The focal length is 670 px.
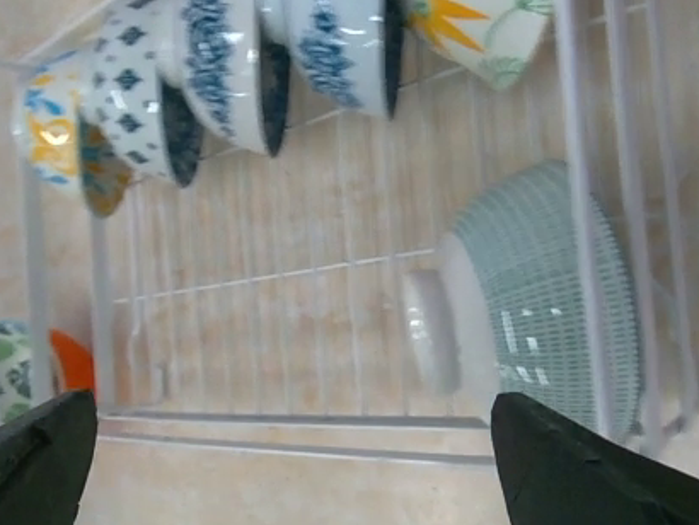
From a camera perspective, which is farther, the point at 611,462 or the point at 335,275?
the point at 335,275

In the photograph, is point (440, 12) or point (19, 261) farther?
point (19, 261)

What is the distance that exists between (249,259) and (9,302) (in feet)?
1.236

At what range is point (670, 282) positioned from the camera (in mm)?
310

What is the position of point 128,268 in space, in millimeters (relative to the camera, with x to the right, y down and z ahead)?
(-190, 5, 566)

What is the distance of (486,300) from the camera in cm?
22.5

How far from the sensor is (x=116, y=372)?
57.7 cm

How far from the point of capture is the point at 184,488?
0.520 metres

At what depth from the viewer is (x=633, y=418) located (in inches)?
8.46

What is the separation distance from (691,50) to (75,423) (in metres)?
0.301

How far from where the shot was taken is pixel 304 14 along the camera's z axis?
26.5cm

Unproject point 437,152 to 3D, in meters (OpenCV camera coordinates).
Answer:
(0.049, -0.062, 0.386)

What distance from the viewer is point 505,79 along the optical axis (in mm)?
270

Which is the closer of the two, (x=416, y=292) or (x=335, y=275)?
(x=416, y=292)

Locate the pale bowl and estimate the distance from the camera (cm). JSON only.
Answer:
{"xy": [543, 305], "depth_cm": 21.2}

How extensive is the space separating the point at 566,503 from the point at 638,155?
9.87 inches

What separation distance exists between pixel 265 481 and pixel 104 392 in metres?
0.177

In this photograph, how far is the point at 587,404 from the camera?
0.699 ft
